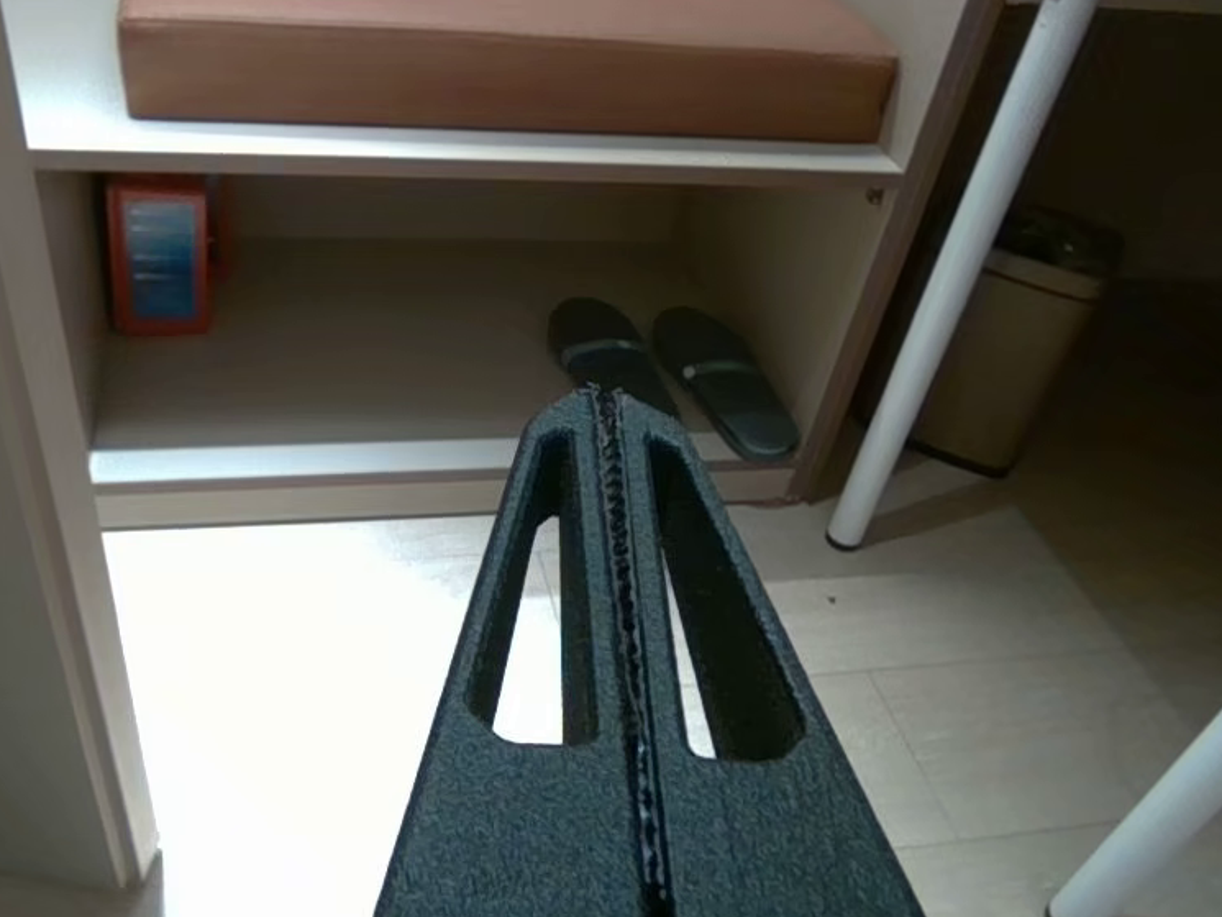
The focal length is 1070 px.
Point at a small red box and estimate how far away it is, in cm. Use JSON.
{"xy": [159, 256], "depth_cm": 121.3}
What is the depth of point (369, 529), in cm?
113.4
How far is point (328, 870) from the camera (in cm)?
86.5
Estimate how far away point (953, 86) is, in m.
0.94
